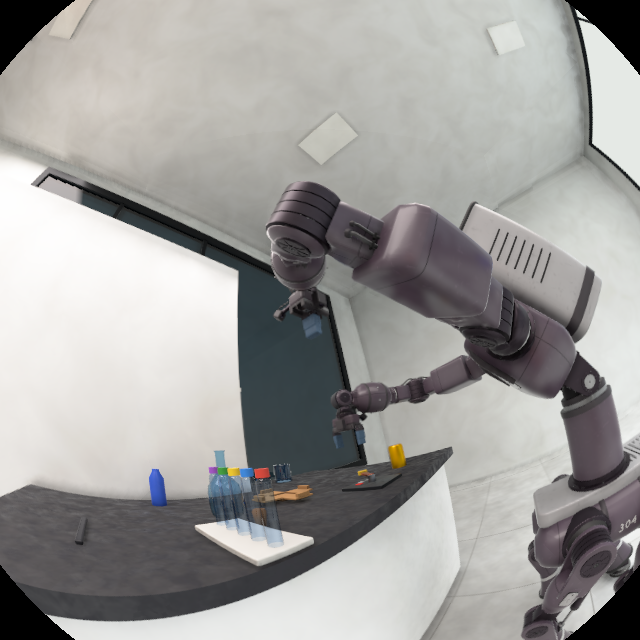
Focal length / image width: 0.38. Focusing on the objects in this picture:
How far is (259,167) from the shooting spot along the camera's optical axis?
1.833m

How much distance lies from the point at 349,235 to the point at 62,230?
1.355 m

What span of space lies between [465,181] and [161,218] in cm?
323.9

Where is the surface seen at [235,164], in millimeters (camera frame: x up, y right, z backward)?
(1372, -745, -1749)

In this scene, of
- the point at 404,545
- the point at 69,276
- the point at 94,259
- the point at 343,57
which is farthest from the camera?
the point at 343,57

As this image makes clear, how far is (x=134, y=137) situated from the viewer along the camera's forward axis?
1187 mm

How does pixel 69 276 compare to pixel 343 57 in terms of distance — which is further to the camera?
pixel 343 57

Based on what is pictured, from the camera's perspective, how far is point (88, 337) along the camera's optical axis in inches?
25.58

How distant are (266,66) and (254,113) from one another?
0.421 metres

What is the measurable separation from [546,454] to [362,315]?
321.4cm

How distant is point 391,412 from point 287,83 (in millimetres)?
3680

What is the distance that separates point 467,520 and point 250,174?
11.245 ft

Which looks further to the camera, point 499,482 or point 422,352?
point 422,352

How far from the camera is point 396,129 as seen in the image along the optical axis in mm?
1645

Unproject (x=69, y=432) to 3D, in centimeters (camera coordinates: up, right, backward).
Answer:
(-39.0, -86.8, -44.8)

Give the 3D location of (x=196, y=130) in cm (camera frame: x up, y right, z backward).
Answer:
(153.7, -100.2, -136.4)

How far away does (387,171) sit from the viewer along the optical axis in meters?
2.054

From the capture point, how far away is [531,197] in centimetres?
215.8

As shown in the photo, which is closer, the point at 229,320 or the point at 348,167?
the point at 229,320

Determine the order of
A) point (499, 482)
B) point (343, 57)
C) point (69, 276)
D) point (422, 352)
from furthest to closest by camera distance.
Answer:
point (422, 352) → point (499, 482) → point (343, 57) → point (69, 276)

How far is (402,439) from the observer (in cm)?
273.3

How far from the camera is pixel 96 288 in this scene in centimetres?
73.9

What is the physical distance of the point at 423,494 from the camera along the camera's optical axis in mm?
690
